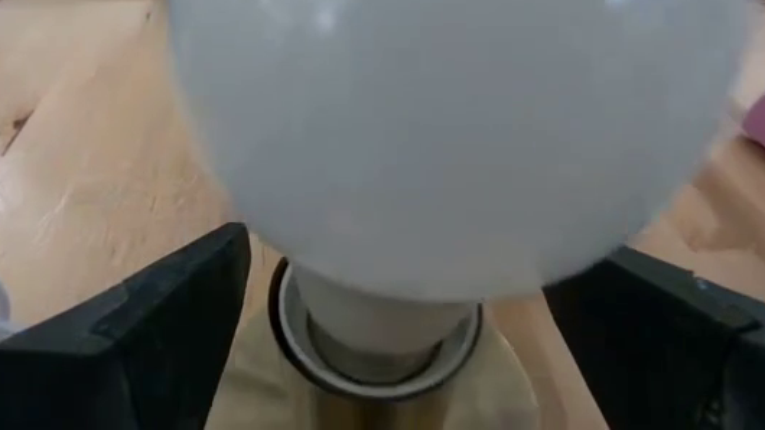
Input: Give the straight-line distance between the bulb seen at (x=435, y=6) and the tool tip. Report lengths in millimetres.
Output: About 74 millimetres
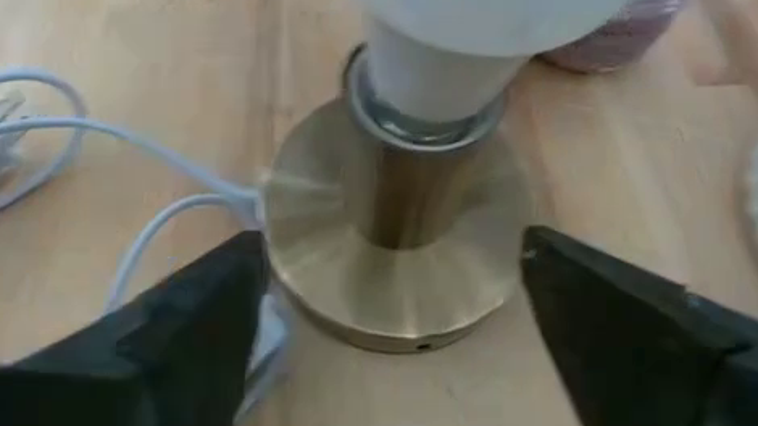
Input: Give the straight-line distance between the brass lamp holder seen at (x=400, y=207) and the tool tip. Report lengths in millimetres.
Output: About 31 millimetres
